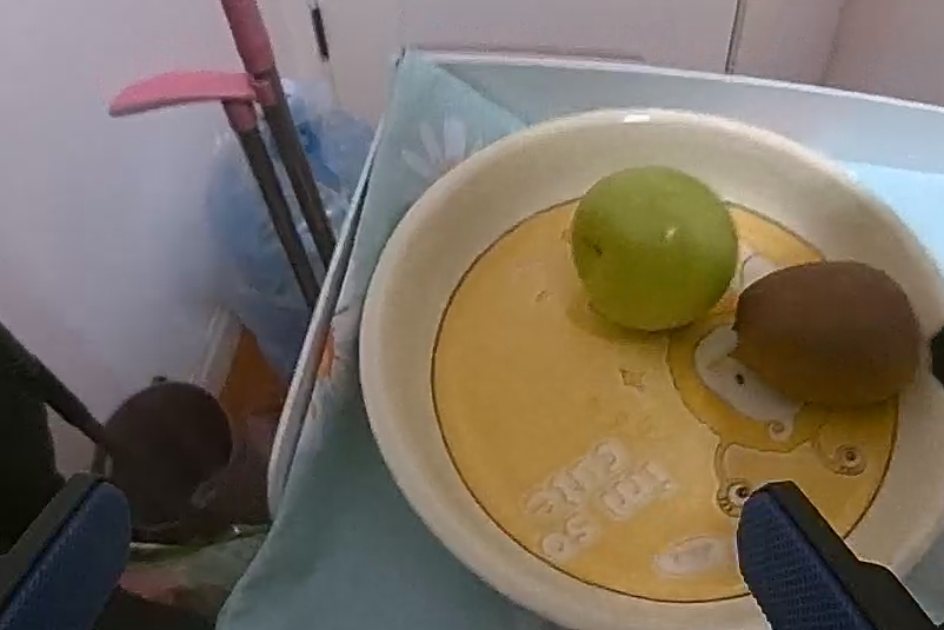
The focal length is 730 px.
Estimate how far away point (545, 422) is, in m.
0.222
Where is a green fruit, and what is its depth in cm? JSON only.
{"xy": [655, 243], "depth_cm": 20.6}
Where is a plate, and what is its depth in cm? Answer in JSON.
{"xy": [583, 461], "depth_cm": 21.3}
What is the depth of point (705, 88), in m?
0.280
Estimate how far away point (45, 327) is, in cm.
70.9
